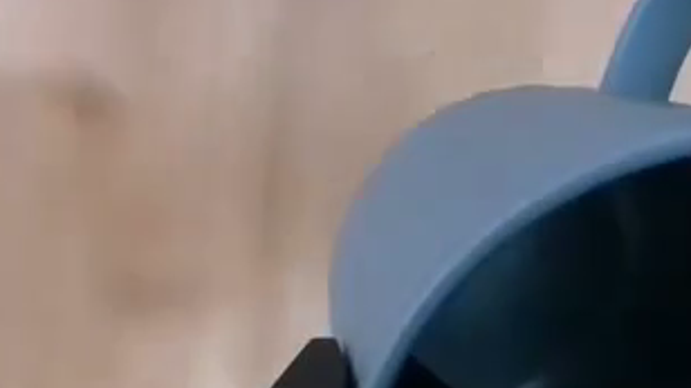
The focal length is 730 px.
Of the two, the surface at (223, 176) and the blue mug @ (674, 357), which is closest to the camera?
the blue mug @ (674, 357)
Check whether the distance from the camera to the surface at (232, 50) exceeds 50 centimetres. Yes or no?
no
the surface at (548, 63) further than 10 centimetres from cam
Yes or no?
yes
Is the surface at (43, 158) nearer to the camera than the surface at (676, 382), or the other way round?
the surface at (676, 382)
